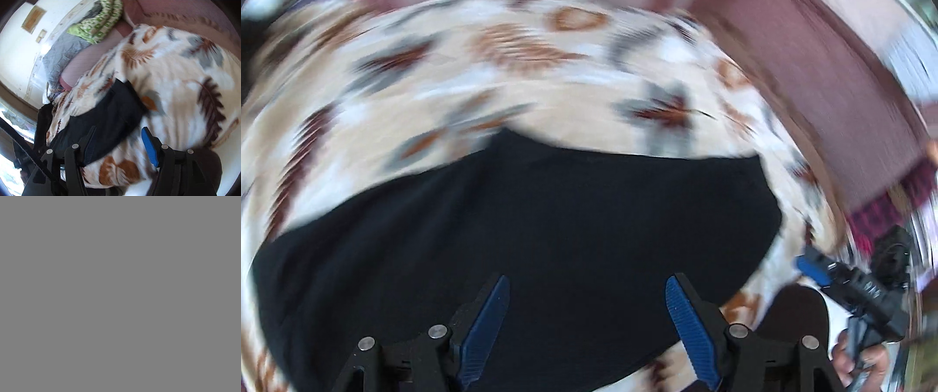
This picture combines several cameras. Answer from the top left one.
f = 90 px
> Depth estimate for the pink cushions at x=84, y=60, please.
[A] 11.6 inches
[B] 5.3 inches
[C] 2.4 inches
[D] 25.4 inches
D
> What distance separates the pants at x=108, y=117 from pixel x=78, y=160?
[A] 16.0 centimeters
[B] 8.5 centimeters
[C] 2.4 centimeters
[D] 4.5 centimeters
A
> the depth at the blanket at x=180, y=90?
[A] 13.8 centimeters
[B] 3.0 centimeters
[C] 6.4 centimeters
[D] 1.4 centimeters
A
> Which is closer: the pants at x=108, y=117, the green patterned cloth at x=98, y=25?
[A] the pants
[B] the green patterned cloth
A
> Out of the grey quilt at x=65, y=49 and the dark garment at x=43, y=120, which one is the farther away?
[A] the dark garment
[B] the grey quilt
A
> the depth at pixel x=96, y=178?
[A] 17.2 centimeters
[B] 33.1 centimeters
A
